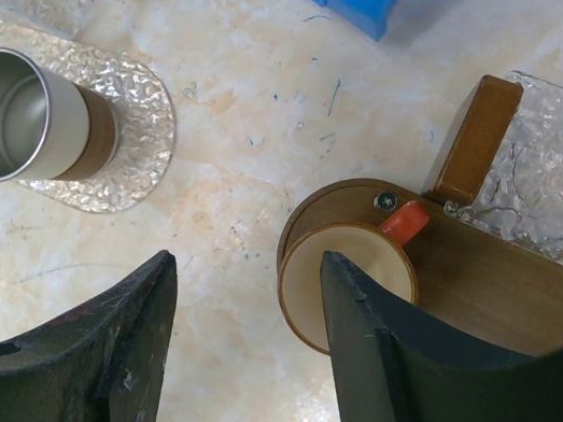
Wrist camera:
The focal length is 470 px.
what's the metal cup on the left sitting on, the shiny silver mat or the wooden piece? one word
mat
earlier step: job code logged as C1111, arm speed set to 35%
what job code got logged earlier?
the job code logged was C1111.
The wooden stand @ (495, 301) and the spot at pixel (366, 305): which is further from the camera?
the wooden stand @ (495, 301)
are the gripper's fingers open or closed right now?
they're open
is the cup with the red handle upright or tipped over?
it's upright
